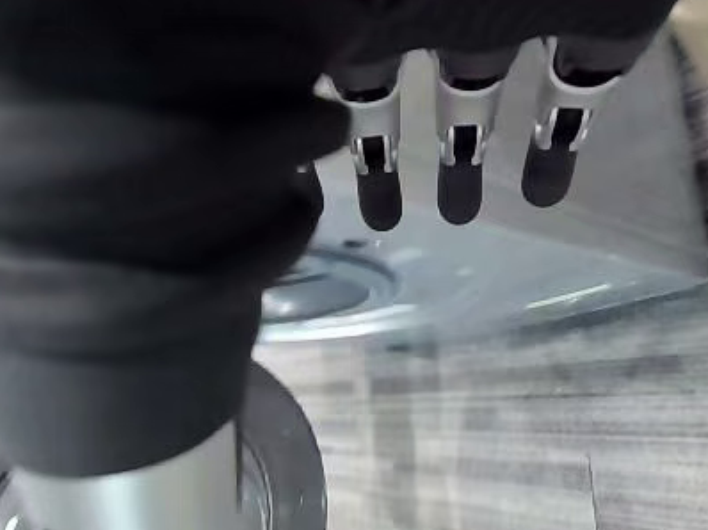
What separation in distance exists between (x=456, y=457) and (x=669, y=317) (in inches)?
13.16

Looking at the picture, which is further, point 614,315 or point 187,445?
point 614,315

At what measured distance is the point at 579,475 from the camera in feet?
1.974

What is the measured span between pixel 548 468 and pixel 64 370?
664 mm

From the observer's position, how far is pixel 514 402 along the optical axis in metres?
0.679

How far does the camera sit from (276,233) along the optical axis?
69 millimetres

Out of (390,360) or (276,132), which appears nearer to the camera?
(276,132)

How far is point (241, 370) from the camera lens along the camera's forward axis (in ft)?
0.250

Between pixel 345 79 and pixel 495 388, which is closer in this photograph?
pixel 345 79

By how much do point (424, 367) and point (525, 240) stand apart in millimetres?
471

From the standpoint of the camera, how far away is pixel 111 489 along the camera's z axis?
70mm

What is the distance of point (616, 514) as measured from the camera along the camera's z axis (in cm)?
56.5

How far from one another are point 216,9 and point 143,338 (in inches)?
1.36

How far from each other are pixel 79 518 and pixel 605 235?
0.410 m

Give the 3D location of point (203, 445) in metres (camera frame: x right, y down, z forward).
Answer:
(-0.020, 0.024, 0.075)

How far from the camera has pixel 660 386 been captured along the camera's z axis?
0.547m

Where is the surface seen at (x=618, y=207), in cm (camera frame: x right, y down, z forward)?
(20.5, -4.4, 43.5)

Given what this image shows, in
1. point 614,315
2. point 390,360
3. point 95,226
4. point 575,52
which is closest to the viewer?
point 95,226

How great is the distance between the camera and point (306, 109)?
65 mm

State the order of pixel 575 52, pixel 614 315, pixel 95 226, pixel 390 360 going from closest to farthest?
pixel 95 226
pixel 575 52
pixel 614 315
pixel 390 360

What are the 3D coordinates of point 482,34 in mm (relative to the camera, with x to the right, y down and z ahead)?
(18, -32, 79)

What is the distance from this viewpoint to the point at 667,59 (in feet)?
1.878

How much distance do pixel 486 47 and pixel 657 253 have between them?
440mm
